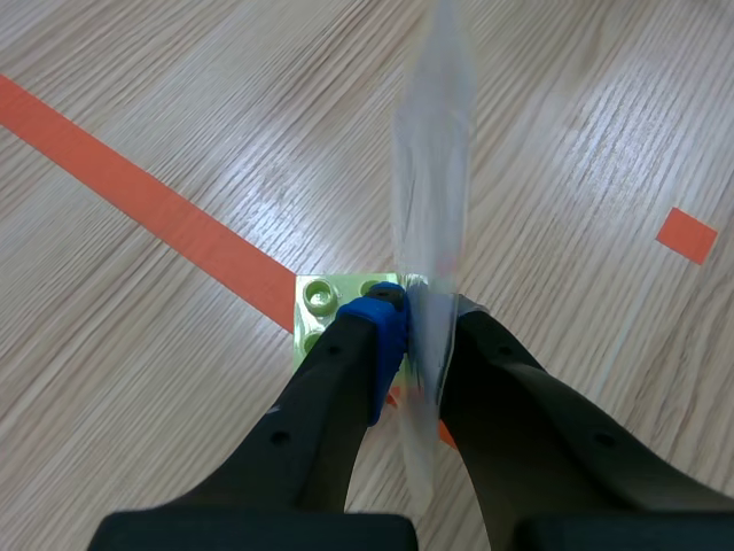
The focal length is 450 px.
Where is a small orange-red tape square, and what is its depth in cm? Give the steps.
Pixel: (684, 234)
Edge pixels: (664, 222), (710, 249)
Apparent size = √((710 - 664)² + (249 - 222)²) = 53 px
Real size ≈ 2.0 cm
Depth = focal length · real size / apparent size = 450 · 2.0 / 53 = 17.0 cm
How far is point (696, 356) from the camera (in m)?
0.17
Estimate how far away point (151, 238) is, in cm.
19.2
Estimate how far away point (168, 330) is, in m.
0.18
